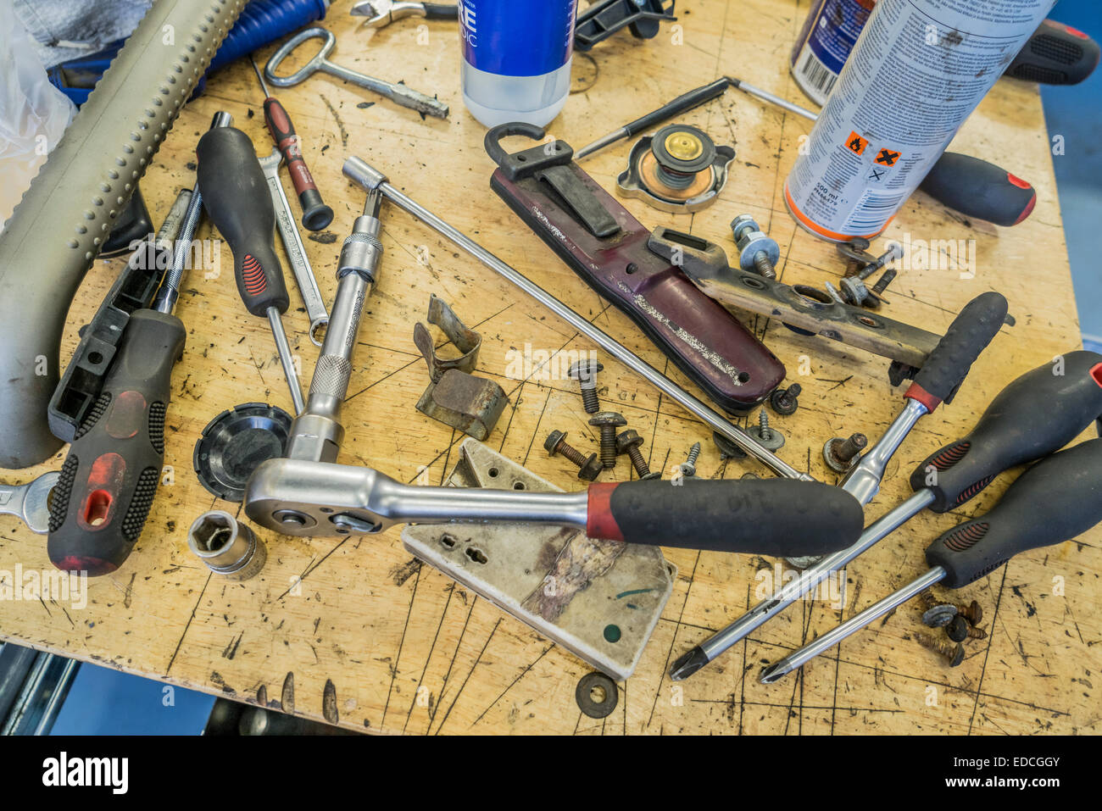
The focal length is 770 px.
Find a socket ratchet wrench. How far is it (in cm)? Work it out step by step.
Location: (593, 511)
Edges: (297, 419), (844, 542)
Apparent span = √((844 - 297)² + (542 - 419)²) = 561 px
Physical span ≈ 21.3 cm
Distance = focal length × physical span / apparent span = 770 × 21.3 / 561 = 29.2 cm
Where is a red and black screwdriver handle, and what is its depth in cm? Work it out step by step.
Location: (727, 516)
Edges: (588, 509), (862, 520)
Apparent span = √((862 - 588)² + (520 - 509)²) = 274 px
Physical span ≈ 10.3 cm
Distance = focal length × physical span / apparent span = 770 × 10.3 / 274 = 28.9 cm
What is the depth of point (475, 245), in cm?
40.7
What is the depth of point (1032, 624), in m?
0.350
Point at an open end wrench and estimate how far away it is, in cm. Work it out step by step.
Location: (294, 248)
Edges: (268, 155), (320, 343)
Apparent span = √((320 - 268)² + (343 - 155)²) = 195 px
Physical span ≈ 10.2 cm
Distance = focal length × physical span / apparent span = 770 × 10.2 / 195 = 40.3 cm
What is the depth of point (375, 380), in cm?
37.9
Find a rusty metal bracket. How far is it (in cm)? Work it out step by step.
Location: (794, 303)
Edges: (647, 241), (925, 358)
Apparent span = √((925 - 647)² + (358 - 241)²) = 302 px
Physical span ≈ 14.8 cm
Distance = focal length × physical span / apparent span = 770 × 14.8 / 302 = 37.7 cm
